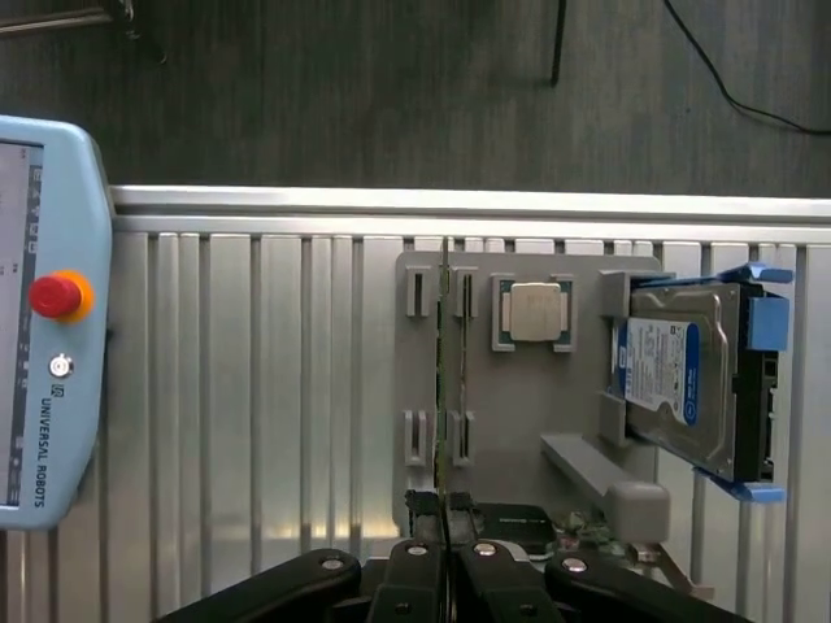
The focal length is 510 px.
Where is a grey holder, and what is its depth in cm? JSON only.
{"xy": [520, 428], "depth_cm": 40.0}
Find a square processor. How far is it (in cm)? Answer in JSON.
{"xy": [536, 313], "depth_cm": 38.4}
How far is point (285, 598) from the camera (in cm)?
8.8
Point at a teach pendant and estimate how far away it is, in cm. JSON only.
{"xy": [47, 326], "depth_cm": 36.2}
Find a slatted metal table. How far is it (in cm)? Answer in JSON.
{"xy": [259, 391], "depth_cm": 40.0}
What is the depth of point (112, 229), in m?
0.37
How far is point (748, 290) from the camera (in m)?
0.25
